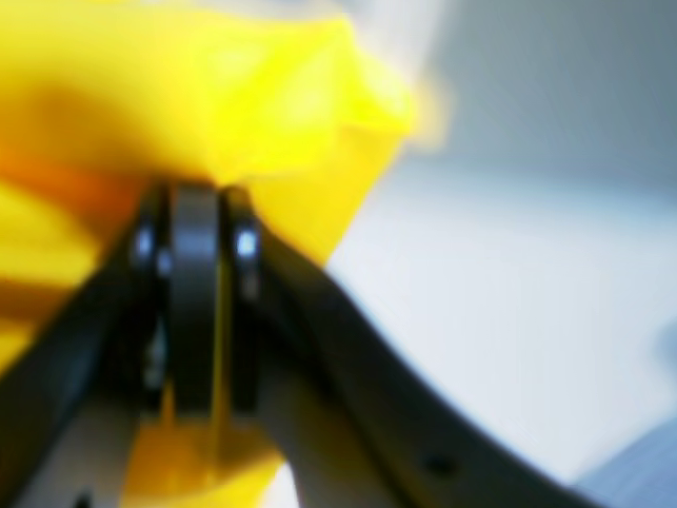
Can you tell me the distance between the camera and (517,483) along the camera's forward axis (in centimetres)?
6.0

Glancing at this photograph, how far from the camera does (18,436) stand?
0.183ft

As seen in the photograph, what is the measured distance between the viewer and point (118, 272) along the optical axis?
85mm

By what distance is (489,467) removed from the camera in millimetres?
61

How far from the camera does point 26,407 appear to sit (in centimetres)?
6.0
